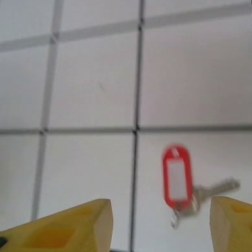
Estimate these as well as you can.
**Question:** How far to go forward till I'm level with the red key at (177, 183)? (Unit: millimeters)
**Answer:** 87 mm

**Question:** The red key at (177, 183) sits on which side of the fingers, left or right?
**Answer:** right

